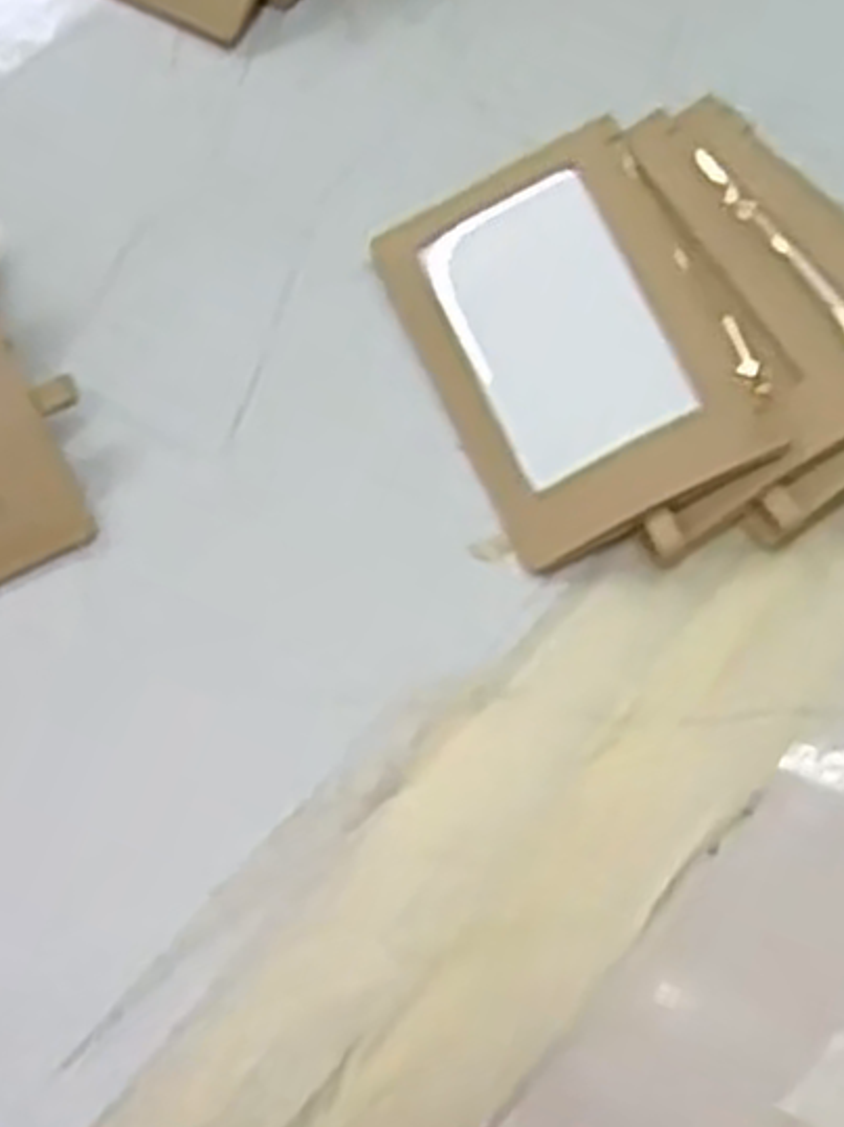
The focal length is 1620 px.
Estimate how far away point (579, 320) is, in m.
0.426
